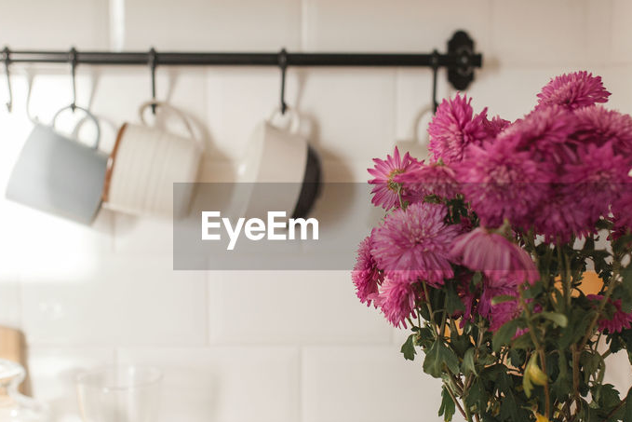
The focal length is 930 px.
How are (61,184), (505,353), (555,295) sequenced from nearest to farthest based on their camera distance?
(555,295) → (505,353) → (61,184)

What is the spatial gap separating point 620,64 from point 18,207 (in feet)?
2.42

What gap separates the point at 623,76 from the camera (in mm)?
1019

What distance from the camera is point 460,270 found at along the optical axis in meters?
0.62

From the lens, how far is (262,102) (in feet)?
3.79

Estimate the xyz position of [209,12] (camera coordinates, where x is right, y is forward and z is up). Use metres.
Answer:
(-0.13, 1.14, 0.24)

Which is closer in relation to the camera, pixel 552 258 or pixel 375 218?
pixel 552 258

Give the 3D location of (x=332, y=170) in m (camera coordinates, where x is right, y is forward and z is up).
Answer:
(0.02, 1.16, 0.05)

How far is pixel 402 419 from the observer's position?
1.20 m

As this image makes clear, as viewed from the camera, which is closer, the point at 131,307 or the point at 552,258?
the point at 552,258

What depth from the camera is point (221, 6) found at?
114cm

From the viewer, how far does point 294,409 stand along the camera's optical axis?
1.20 metres

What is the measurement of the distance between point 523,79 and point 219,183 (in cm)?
40

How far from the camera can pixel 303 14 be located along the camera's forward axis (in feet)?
3.74

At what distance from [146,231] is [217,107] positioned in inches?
7.0

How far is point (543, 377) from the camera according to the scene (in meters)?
0.60

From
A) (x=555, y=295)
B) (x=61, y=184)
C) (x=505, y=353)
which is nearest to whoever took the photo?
(x=555, y=295)

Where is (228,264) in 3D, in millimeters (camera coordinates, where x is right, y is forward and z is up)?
(-109, 1175, -67)

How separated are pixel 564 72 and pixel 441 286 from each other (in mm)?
595

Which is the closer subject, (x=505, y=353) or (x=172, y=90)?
(x=505, y=353)

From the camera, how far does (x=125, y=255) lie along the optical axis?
118cm

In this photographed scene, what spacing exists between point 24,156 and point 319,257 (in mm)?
371

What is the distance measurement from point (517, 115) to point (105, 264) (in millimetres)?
545
